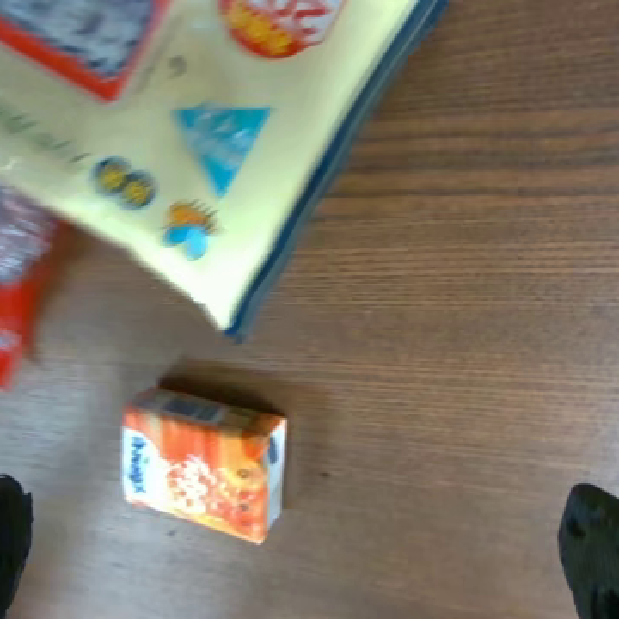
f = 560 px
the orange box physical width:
3.1 inches
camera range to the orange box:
9.5 inches
